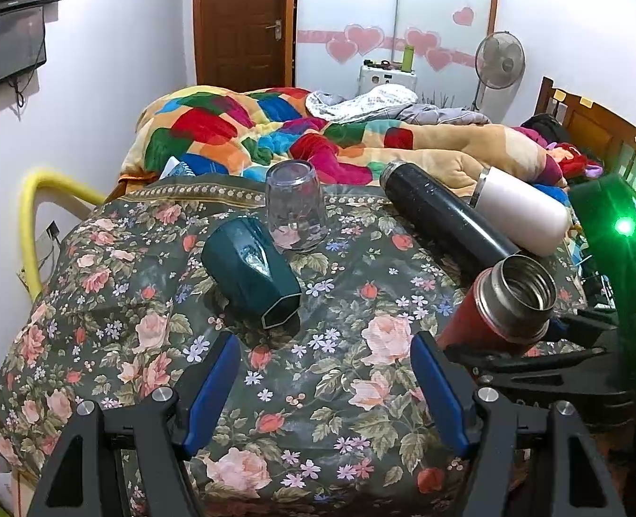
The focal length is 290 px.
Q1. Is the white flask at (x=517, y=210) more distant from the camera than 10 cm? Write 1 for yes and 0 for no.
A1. 1

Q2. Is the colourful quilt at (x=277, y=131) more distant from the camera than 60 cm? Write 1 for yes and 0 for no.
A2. 1

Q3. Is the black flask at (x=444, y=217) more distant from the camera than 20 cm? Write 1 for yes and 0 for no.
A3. 1

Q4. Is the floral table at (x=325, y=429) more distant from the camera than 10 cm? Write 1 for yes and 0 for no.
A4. 1

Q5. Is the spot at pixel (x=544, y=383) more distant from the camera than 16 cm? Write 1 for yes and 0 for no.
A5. 0

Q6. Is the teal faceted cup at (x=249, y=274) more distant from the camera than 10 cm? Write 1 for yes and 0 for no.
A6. 1

